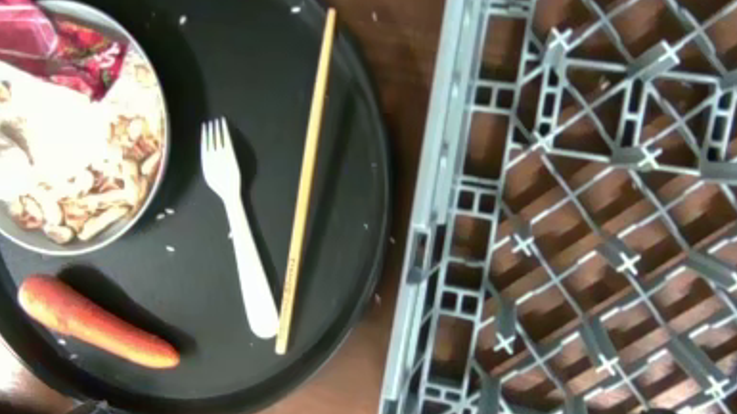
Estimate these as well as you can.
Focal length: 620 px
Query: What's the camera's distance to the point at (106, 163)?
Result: 457 mm.
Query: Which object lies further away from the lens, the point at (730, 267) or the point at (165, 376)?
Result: The point at (165, 376).
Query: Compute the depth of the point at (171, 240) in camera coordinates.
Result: 466 mm.
